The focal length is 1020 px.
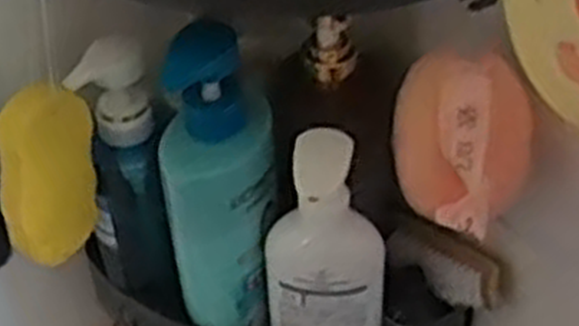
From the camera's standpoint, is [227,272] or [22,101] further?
[227,272]

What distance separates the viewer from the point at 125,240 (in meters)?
0.695

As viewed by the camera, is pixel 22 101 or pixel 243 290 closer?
pixel 22 101

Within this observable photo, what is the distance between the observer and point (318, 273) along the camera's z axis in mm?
625

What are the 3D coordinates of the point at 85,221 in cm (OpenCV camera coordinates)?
(-12.7, 3.7, 62.8)

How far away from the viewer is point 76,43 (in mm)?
663

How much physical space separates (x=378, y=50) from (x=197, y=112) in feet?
0.506

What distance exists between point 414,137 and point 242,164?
0.108m

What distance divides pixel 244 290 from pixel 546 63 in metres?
0.335

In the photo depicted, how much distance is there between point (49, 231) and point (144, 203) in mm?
81

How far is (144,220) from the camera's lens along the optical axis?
0.684 meters

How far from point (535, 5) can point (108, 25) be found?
35.0 cm

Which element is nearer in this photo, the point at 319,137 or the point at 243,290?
the point at 319,137

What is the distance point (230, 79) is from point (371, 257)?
0.145 meters

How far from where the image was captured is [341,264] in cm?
62.2

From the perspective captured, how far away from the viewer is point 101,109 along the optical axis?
24.41 inches

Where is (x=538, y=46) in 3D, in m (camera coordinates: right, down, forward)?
(0.092, -0.043, 0.384)

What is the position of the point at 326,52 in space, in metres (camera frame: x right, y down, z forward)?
(0.022, -0.067, 0.616)

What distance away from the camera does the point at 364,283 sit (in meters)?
0.633

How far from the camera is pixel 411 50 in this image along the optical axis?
2.208ft

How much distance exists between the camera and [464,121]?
537 mm
